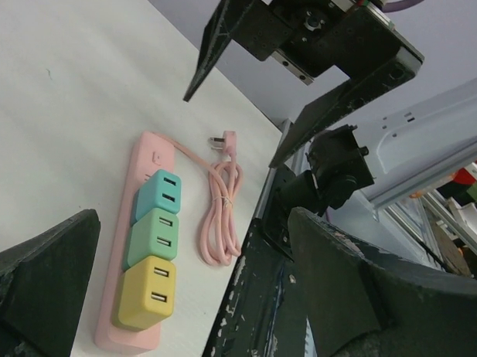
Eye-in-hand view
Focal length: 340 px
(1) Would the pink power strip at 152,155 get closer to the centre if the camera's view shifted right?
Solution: No
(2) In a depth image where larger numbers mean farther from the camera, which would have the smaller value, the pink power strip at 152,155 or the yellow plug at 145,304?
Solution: The yellow plug
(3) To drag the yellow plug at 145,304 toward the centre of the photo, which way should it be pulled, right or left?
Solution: Right
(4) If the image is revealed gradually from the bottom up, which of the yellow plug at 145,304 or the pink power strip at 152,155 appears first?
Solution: The yellow plug
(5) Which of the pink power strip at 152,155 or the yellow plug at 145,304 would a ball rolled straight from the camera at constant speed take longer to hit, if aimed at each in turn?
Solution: The pink power strip
